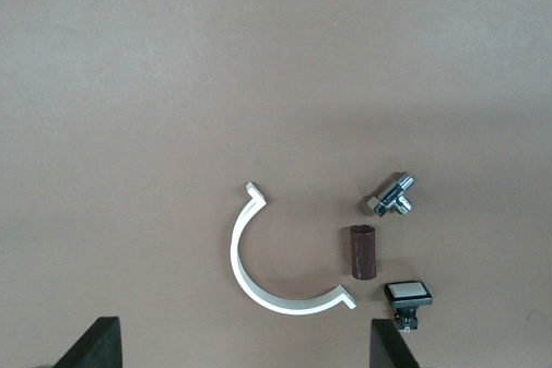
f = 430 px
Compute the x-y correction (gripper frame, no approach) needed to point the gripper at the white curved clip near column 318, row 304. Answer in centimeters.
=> Aligning the claw with the white curved clip near column 318, row 304 in the gripper's frame takes 6.7 centimeters right and 12.0 centimeters down.
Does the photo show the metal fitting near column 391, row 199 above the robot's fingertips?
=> Yes.
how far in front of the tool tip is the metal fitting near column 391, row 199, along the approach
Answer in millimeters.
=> Around 331 millimeters forward.
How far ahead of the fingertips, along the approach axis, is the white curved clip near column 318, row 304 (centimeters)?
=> Close to 35.2 centimeters.
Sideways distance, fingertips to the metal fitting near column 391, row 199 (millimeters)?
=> My estimate is 149 millimeters right.
